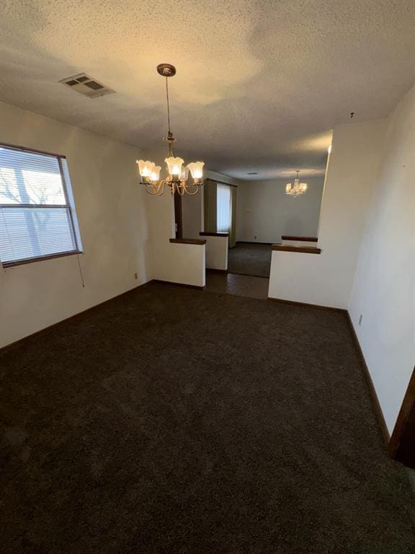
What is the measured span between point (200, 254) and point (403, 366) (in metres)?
3.20

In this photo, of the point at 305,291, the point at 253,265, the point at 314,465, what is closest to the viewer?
the point at 314,465

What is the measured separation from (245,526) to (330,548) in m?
0.39

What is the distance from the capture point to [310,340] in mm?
2627

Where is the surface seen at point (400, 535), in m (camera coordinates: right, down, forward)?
(0.93, 1.25, 1.06)

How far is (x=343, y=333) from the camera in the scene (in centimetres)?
276

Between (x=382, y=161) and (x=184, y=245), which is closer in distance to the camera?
(x=382, y=161)

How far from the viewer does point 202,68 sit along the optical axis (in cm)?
164

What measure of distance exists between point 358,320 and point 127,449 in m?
2.66

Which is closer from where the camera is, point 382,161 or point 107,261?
point 382,161

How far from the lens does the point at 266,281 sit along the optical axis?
4746 millimetres

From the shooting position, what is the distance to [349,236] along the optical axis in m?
3.04

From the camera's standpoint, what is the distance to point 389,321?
5.66ft

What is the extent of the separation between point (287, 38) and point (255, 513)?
108 inches

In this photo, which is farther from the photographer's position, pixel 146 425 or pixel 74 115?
pixel 74 115

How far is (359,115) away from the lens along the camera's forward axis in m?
2.47

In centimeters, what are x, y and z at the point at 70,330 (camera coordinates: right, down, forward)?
(-179, 69, 288)

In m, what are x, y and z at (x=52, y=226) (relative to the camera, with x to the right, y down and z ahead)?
(-1.98, -0.65, 2.81)

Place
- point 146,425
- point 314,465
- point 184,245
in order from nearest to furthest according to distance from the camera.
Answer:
point 314,465 < point 146,425 < point 184,245

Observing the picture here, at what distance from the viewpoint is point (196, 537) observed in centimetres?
106

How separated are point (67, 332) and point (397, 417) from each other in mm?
3345

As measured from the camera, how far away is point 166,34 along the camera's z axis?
133 cm

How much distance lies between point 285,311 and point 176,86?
3.01m
